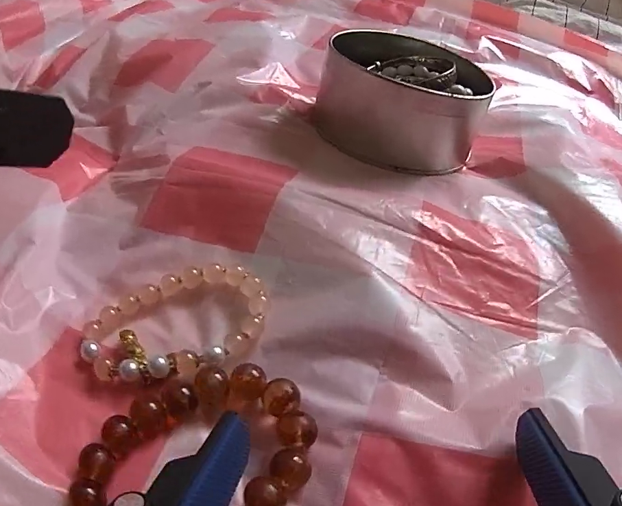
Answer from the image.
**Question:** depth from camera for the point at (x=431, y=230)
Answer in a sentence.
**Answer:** The camera depth at the point at (x=431, y=230) is 169 millimeters.

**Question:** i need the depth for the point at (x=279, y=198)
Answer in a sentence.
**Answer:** From the look of it, the point at (x=279, y=198) is 173 millimeters from the camera.

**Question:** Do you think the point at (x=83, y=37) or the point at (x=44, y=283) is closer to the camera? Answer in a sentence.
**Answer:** Of the point at (x=83, y=37) and the point at (x=44, y=283), the one in front from the camera's view is the point at (x=44, y=283).

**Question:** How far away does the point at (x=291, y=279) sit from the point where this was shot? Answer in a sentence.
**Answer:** Along the camera's viewing axis, the point at (x=291, y=279) is 153 millimeters out.

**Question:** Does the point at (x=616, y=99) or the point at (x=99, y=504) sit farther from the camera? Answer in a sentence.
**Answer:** Between the point at (x=616, y=99) and the point at (x=99, y=504), the greater distance from the camera belongs to the point at (x=616, y=99).

